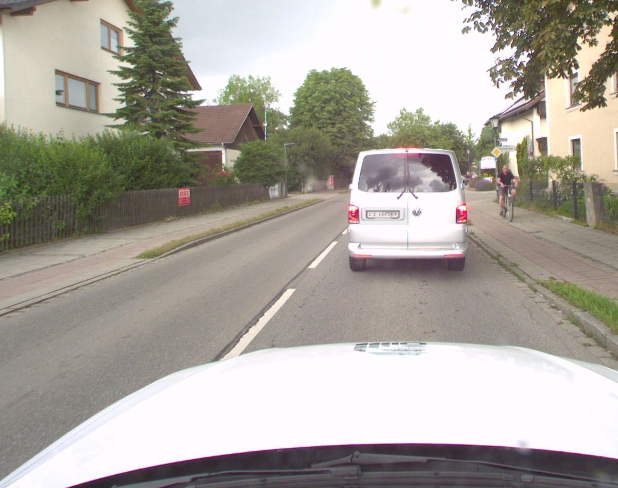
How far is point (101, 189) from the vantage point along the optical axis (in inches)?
523

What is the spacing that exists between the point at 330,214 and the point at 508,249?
10.1 meters

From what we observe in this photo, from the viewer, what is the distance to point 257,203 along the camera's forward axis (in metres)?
25.0

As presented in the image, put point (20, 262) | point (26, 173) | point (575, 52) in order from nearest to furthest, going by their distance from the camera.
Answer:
1. point (575, 52)
2. point (20, 262)
3. point (26, 173)

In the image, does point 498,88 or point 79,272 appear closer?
point 498,88

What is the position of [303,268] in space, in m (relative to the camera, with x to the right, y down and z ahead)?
(-0.03, 0.37, 7.38)

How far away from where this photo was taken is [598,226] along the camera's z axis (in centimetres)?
987

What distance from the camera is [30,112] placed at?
16.4 m

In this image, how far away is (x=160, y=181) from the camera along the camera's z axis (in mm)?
16514

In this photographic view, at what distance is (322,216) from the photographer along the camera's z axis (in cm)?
1761

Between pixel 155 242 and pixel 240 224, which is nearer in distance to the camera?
pixel 155 242

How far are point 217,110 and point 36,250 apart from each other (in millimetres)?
38049

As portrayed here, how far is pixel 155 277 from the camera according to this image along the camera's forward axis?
762 cm

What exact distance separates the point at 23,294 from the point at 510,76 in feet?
25.9

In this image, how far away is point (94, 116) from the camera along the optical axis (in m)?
19.4

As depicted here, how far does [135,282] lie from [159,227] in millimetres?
7556

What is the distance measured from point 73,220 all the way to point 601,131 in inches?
687

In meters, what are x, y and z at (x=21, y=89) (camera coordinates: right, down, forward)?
(-9.35, -5.18, 15.94)

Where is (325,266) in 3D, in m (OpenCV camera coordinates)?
(0.33, 0.35, 7.82)

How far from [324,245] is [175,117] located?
10.5 meters

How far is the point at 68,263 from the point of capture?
9.09 m

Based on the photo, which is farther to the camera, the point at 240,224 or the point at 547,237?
the point at 240,224

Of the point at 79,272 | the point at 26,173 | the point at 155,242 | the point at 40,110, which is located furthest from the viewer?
the point at 40,110
